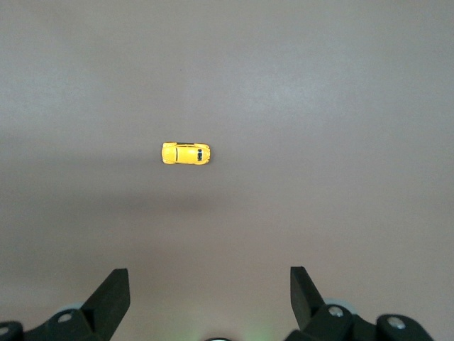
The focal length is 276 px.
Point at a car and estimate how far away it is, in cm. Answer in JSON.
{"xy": [186, 153], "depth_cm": 57.5}
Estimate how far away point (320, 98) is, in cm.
58.6
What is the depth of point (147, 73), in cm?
58.5
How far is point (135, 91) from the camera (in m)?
0.594
